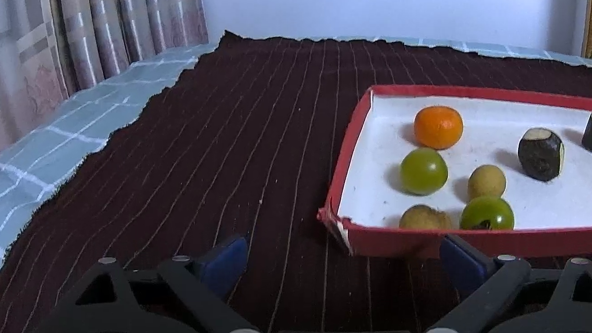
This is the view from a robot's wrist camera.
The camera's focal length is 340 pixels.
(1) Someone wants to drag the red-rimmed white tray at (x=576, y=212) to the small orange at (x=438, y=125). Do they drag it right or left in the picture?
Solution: left
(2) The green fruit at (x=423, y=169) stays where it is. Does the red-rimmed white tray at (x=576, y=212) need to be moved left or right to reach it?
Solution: left
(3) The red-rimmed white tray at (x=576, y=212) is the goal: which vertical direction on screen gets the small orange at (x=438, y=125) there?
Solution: down
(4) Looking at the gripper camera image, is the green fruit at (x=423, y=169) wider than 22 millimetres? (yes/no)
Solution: yes
